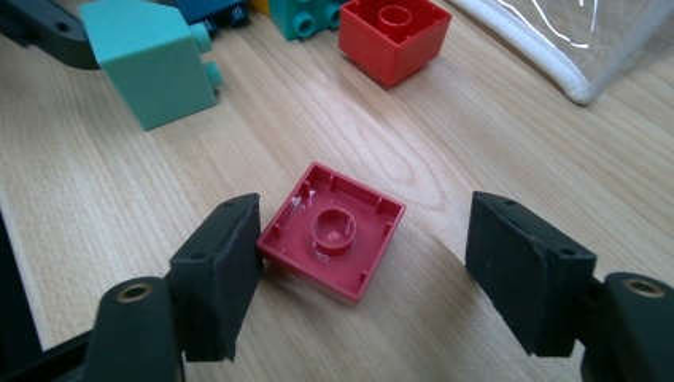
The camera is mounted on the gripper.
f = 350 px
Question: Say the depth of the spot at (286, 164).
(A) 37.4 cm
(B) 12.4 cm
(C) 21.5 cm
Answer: B

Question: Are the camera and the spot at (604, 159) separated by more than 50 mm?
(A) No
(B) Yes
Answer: B

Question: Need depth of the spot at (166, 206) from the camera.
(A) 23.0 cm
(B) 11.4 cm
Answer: B

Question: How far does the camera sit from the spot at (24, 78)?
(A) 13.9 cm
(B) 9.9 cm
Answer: A

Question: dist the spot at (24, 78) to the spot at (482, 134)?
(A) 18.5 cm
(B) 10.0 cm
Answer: A

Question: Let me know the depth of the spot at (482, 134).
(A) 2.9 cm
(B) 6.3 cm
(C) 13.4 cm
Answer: C

